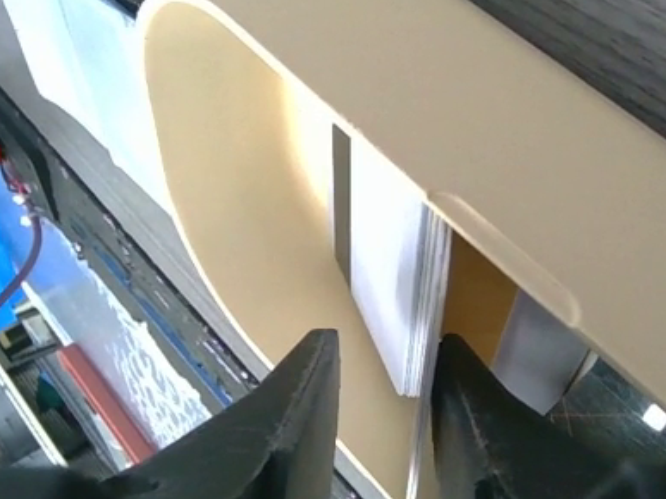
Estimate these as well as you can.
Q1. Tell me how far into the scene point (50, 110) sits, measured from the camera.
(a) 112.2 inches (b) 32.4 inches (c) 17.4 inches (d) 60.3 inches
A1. (c) 17.4 inches

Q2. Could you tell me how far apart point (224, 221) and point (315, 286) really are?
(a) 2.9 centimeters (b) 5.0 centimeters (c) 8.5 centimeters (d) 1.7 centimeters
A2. (a) 2.9 centimeters

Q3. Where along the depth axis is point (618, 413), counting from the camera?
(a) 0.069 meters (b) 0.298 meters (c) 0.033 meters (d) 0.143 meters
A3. (d) 0.143 meters

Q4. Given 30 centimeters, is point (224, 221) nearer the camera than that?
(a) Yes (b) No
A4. (a) Yes

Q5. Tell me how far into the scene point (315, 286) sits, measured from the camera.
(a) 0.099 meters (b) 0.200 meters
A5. (b) 0.200 meters

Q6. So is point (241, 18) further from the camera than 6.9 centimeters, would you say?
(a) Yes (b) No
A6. (a) Yes

